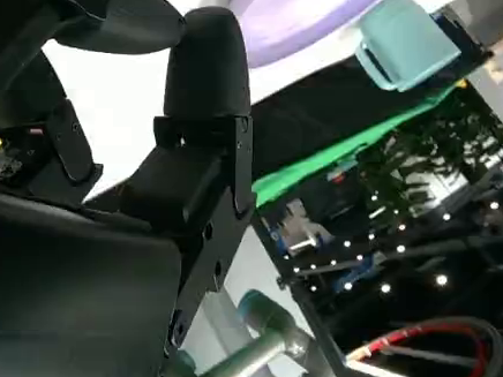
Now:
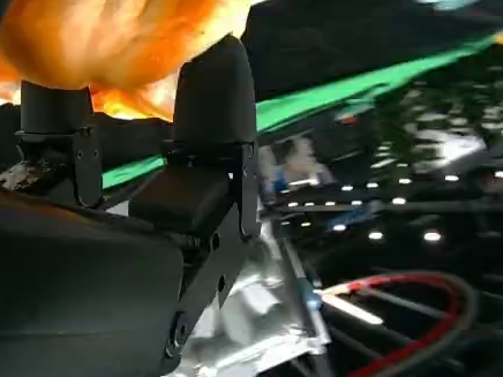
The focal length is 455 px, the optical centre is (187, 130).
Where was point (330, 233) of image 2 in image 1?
[340, 294]
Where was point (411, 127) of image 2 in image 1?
[397, 173]
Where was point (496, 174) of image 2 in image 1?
[489, 206]
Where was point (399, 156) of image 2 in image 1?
[391, 203]
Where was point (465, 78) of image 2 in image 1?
[436, 119]
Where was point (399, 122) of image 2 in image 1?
[385, 171]
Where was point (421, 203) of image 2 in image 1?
[423, 247]
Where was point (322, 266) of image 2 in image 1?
[339, 329]
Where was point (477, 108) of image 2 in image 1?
[454, 146]
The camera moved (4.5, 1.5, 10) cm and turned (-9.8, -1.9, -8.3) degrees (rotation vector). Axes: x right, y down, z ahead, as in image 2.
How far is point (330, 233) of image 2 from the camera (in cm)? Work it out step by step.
Same point in image 1: (340, 294)
Lens distortion: small
Corrected for the turn = (340, 294) rotated by (9.8, 1.9, 8.3) degrees = (330, 232)
Parallax in y = 232 - 233 = -1 px, too small to triangulate
Estimated depth: about 490.1 cm
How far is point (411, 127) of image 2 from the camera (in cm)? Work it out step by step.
Same point in image 1: (397, 173)
Lens distortion: small
Corrected for the turn = (397, 173) rotated by (9.8, 1.9, 8.3) degrees = (411, 127)
Parallax in x = 411 - 411 = 0 px, too small to triangulate
Estimated depth: about 386.8 cm
